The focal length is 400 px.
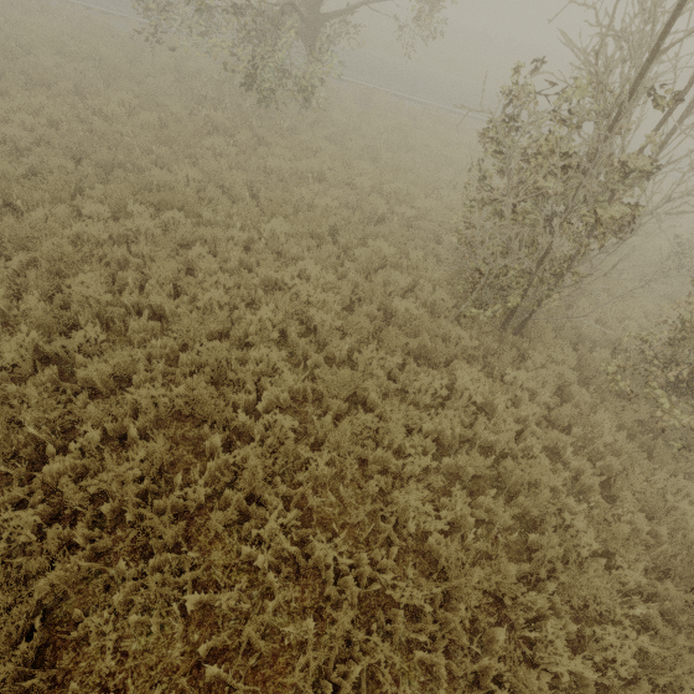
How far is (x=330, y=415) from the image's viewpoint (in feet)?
18.7

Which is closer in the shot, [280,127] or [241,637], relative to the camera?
[241,637]

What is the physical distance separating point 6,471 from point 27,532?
113 centimetres

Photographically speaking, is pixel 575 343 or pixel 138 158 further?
pixel 138 158

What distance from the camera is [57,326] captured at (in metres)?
5.81

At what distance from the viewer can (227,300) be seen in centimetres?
666

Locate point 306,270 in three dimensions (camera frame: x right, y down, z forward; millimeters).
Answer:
(-796, -1517, 7895)

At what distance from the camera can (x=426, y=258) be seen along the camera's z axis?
8.66 meters

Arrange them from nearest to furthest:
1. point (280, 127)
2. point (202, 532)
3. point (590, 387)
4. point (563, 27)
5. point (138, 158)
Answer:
point (202, 532) < point (590, 387) < point (138, 158) < point (280, 127) < point (563, 27)

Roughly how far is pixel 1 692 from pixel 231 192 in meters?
8.76

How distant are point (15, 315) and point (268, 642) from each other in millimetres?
5780

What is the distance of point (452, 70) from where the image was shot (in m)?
25.8

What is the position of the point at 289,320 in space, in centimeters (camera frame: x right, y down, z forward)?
(-95, -44, 659)

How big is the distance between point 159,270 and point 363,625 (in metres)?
5.77

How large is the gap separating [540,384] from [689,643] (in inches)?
143

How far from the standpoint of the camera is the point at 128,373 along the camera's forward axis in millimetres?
5735

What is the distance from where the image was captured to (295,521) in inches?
179

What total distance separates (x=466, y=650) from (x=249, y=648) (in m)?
2.26

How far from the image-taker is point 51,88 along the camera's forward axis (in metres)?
11.0

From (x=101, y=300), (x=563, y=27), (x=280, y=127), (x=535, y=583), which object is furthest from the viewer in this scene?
(x=563, y=27)

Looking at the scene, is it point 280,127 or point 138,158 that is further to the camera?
point 280,127

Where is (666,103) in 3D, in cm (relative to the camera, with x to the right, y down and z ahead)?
(392, -299, 478)

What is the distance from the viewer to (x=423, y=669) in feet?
13.3
